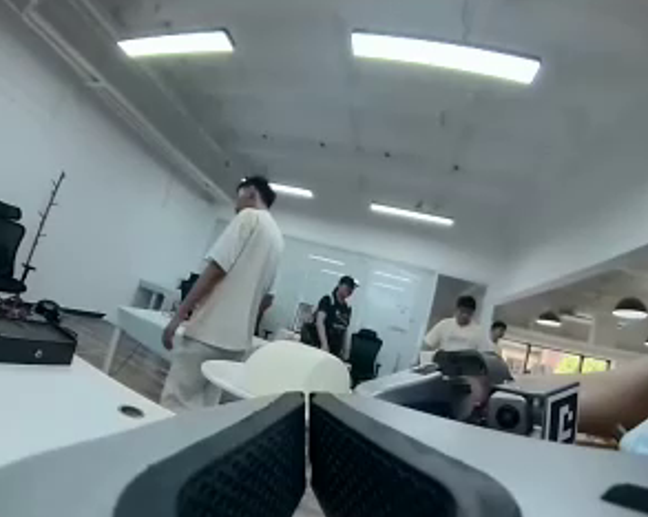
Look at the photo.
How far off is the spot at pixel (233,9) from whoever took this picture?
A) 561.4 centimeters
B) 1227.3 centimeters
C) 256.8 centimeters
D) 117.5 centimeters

C

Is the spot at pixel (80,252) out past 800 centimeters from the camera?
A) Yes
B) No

B

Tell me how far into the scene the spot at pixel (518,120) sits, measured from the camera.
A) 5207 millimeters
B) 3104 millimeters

B

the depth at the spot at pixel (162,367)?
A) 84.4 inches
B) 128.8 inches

B

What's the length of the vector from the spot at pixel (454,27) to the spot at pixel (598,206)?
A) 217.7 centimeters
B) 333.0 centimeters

A

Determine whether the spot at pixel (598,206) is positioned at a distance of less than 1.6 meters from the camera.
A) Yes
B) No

B

